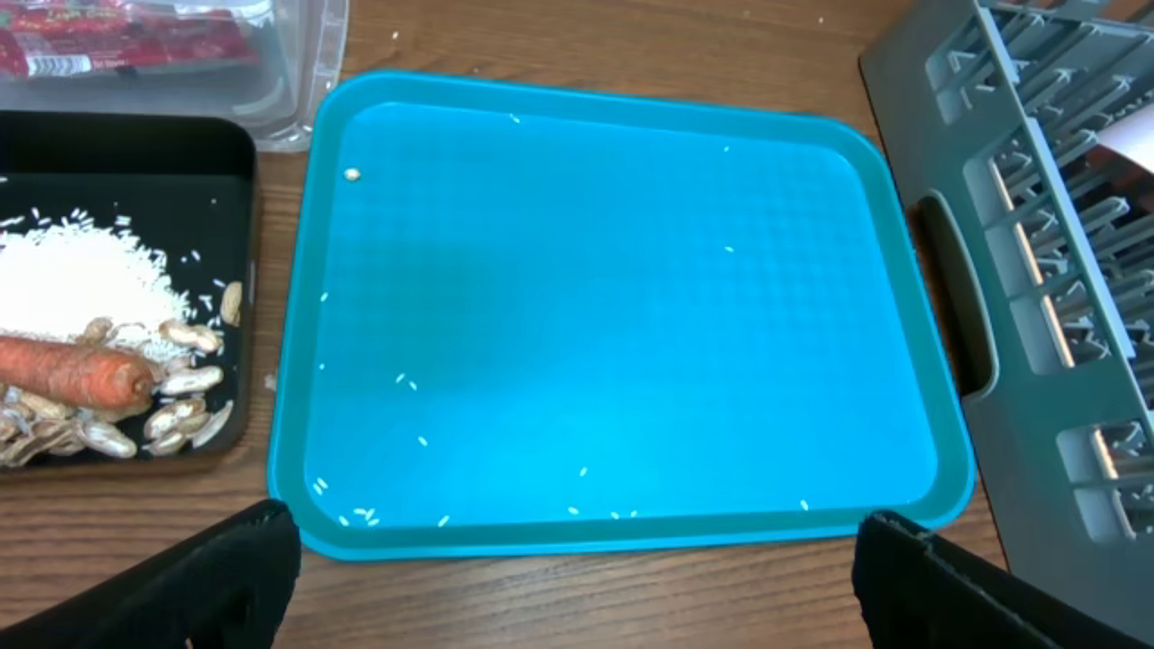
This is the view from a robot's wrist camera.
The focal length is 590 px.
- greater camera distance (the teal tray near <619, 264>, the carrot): the teal tray
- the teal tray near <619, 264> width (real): 41.2 centimeters
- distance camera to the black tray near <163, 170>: 33.7 centimeters
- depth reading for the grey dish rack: 38.4 centimeters
